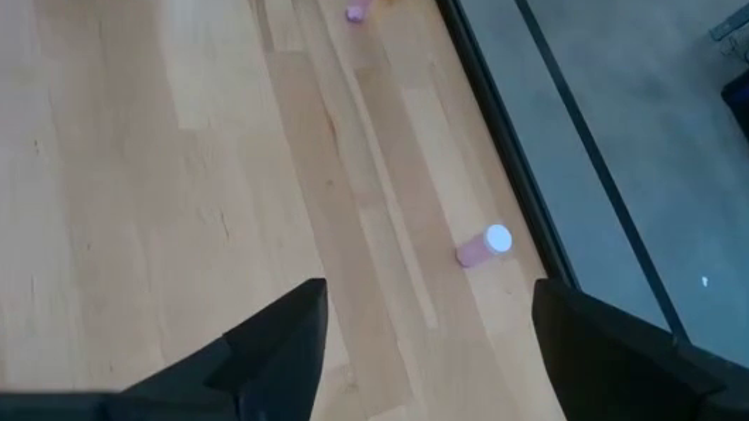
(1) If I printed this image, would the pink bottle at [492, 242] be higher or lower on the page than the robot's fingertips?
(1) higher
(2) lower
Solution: 1
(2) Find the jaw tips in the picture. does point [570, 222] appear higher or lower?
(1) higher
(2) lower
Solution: 1
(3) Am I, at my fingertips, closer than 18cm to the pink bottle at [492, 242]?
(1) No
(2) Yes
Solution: 1
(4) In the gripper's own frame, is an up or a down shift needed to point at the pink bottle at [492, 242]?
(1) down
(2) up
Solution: 1
